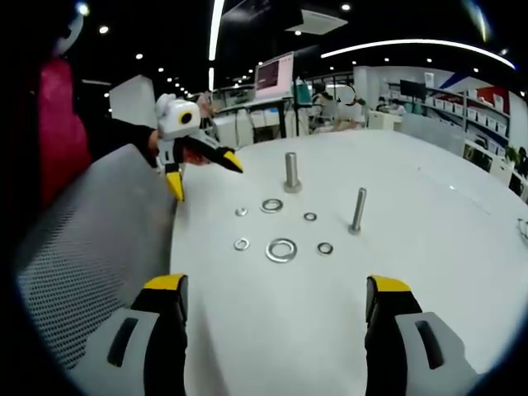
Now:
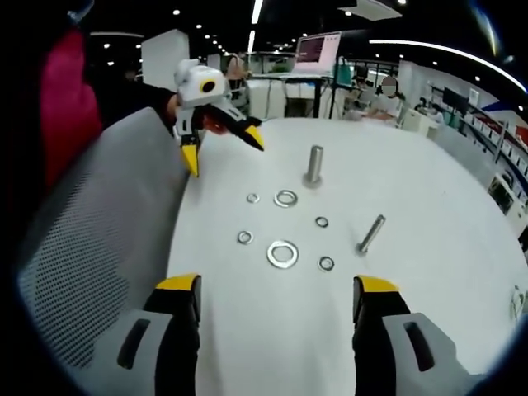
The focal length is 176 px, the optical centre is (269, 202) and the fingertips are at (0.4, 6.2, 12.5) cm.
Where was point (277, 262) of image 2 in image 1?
[277, 258]
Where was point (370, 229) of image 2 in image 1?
[356, 206]
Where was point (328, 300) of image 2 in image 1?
[336, 279]
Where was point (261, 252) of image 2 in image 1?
[259, 253]
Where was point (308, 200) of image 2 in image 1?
[292, 203]
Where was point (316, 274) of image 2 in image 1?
[316, 259]
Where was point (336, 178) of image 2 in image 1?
[314, 180]
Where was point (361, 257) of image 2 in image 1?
[357, 235]
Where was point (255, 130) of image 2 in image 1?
[232, 155]
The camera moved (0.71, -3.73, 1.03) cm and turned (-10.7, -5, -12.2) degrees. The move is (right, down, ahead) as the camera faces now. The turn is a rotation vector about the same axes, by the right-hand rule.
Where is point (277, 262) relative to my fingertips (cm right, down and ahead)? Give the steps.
In image 1: (277, 258)
Lens distortion: small
With the camera's turn undone = (277, 258) rotated by (10.7, 5, 12.2) degrees = (284, 226)
Disparity in y = 226 - 262 = -36 px
Pixels from centre = 226 - 202 = 24 px
Depth = (focal length × move down - pixels from centre × move ahead) / disparity = (176 × (-3.73) - 24 × 1.03) / (-36) = (-656.48 - 24.72) / (-36) = -681.2 / (-36) = 18.9 cm
Right of the camera ≈ 0.9 cm
Down from the camera ≈ 6.8 cm
From the fingertips = (right, down, depth) - fingertips = (0.9, 6.8, 18.9) - (0.4, 6.2, 12.5) = (0.5, 0.6, 6.4) cm
If I closed now, would that point be between the fingertips? no
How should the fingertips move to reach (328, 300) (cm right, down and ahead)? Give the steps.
In image 1: (336, 279)
Lens distortion: too large to triangulate
Depth by eye ≈ 15.0 cm
Right of the camera ≈ 6.0 cm
Down from the camera ≈ 10.0 cm
From the fingertips = (right, down, depth) - fingertips = (6.0, 10.0, 15.0) - (0.4, 6.2, 12.5) = (5.6, 3.8, 2.5) cm
If I closed now, would that point be between the fingertips? no
